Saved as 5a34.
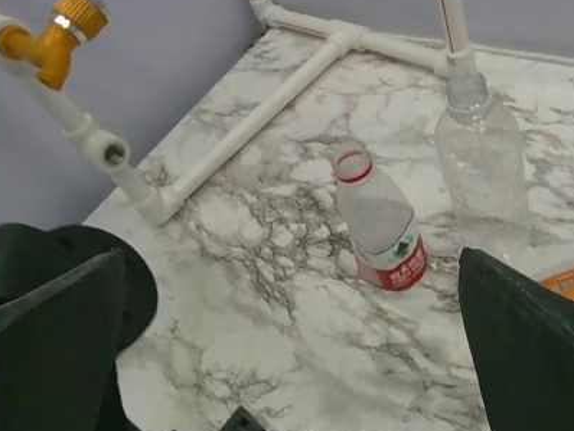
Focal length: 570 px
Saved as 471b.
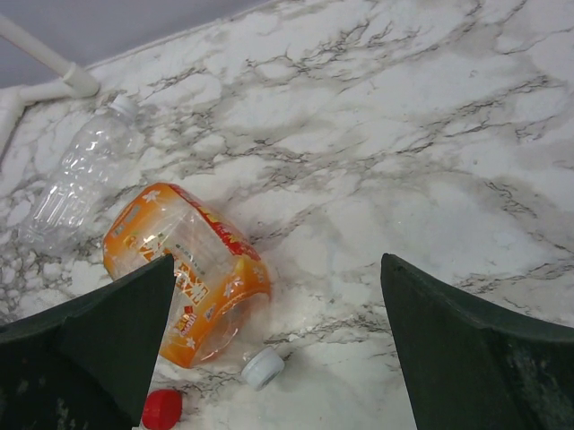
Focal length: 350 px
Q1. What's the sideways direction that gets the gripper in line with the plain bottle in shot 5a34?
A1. right

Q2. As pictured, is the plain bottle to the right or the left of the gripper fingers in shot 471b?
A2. left

